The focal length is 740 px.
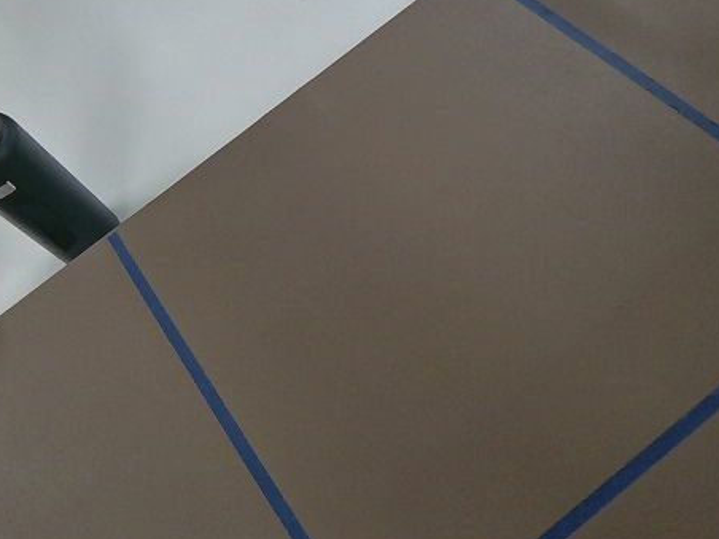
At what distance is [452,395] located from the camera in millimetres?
502

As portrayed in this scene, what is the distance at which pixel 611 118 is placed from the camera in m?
0.561

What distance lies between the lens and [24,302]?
61.4 centimetres

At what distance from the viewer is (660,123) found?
21.67 inches

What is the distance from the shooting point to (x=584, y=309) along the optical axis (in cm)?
50.6

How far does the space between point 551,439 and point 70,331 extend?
37.8cm

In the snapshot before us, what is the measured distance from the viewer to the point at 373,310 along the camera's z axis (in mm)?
541

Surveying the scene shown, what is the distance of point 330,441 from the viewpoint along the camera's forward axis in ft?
1.664

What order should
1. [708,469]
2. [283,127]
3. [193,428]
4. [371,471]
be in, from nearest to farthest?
1. [708,469]
2. [371,471]
3. [193,428]
4. [283,127]

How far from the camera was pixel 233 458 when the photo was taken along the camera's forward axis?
1.700 feet

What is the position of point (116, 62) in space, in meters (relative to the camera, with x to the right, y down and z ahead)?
(-0.293, -0.250, 0.874)

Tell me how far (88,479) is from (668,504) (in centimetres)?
39.0

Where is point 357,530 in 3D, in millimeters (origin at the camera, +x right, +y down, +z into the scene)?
(-2, 167, 479)

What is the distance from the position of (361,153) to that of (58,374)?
30.1 cm

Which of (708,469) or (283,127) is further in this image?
(283,127)

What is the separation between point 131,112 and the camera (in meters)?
0.835

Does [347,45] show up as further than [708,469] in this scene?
Yes

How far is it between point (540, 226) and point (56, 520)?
0.408 meters

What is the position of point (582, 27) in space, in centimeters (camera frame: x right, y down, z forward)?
(18.0, -19.5, 60.2)

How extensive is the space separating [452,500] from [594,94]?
0.320 meters

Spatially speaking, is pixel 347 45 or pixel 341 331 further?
pixel 347 45

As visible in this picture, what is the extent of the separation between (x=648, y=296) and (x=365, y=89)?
283 mm

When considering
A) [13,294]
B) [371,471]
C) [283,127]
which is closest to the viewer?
[371,471]
